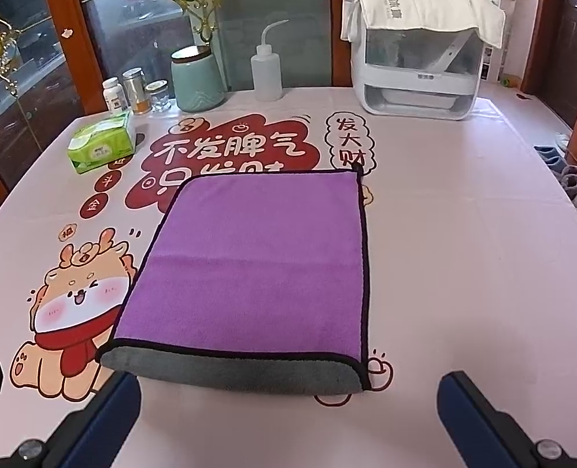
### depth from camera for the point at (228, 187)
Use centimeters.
It's roughly 54.3 cm from the lens.

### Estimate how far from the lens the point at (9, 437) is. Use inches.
10.9 in, roughly.

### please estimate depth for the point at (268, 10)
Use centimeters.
Its depth is about 70.9 cm.

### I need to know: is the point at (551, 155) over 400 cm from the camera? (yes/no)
No

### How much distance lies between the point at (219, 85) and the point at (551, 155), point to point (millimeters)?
It's about 2230 mm.

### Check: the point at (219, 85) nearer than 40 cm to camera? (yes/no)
No

